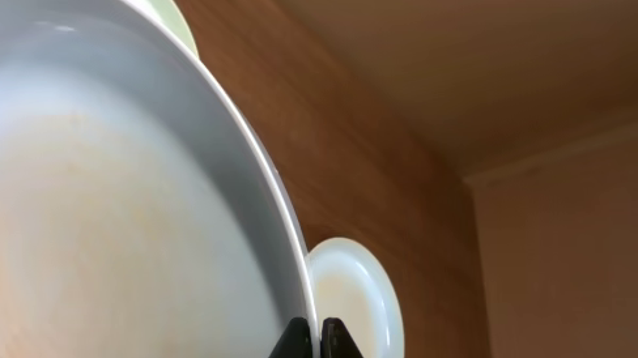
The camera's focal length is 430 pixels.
Depth reading at the tilted plate near (x=98, y=211)?
A: 13 centimeters B: 6 centimeters C: 28 centimeters
A
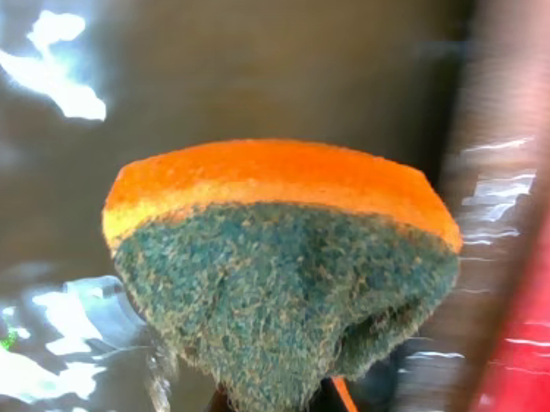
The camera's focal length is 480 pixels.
Depth reading at the sponge near (x=279, y=270)?
A: 7 centimeters B: 3 centimeters
A
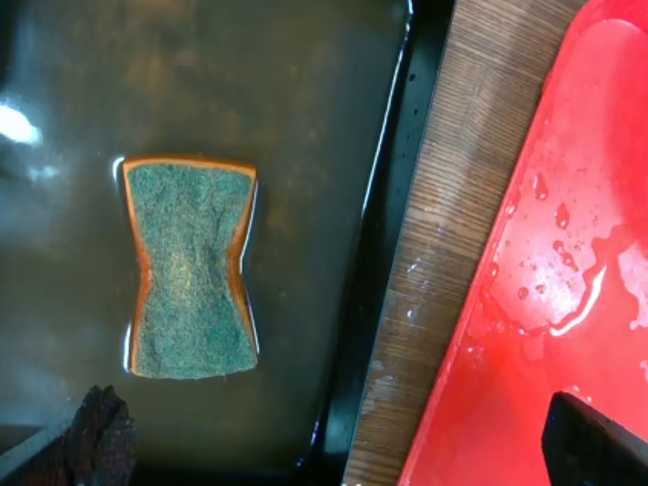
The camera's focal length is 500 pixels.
Depth reading at the sponge near (x=192, y=267)?
A: 38 centimeters B: 20 centimeters
B
